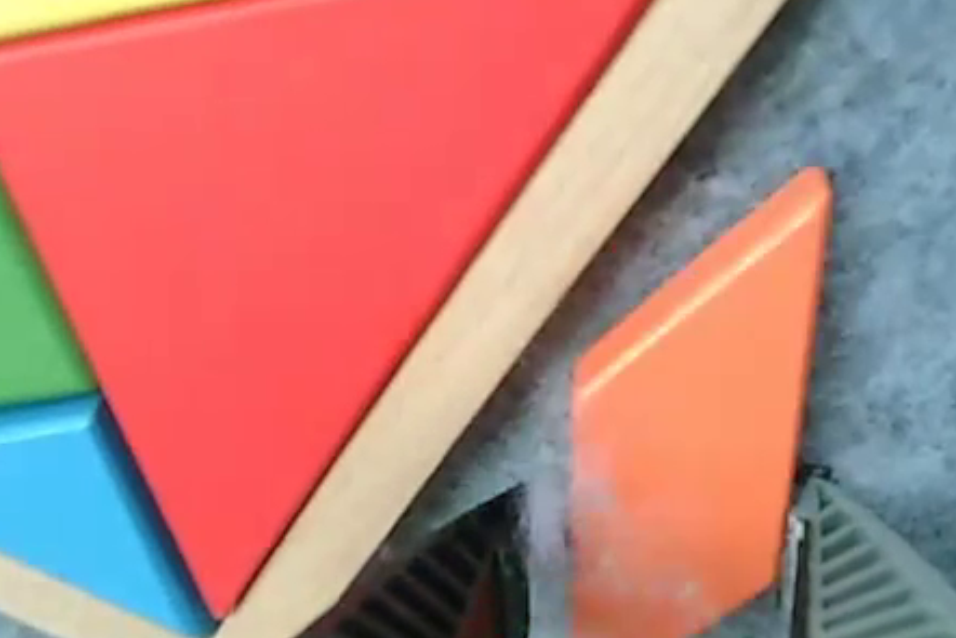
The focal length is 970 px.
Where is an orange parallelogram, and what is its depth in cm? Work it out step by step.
Location: (691, 390)
Opposite edges: (573, 420), (794, 450)
Span in pixels = √((794 − 573)² + (450 − 420)²) = 223 px
Physical span ≈ 2.5 cm
Distance = focal length × physical span ÷ span in pixels = 970 × 2.5 ÷ 223 = 10.9 cm
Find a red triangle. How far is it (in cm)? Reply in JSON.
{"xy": [258, 180], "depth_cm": 9.5}
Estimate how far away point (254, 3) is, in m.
0.087
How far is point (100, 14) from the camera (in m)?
0.088
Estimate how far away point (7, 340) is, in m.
0.102
